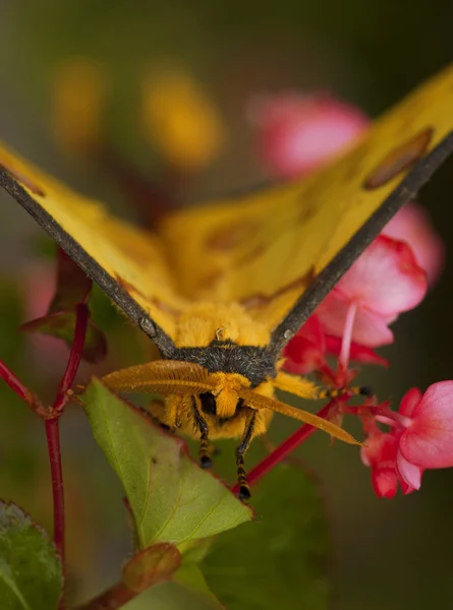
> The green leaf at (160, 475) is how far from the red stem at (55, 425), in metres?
~0.020 m.
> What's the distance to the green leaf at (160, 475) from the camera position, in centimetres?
~17.3 cm.
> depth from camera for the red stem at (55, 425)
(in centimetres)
~18.2 cm.
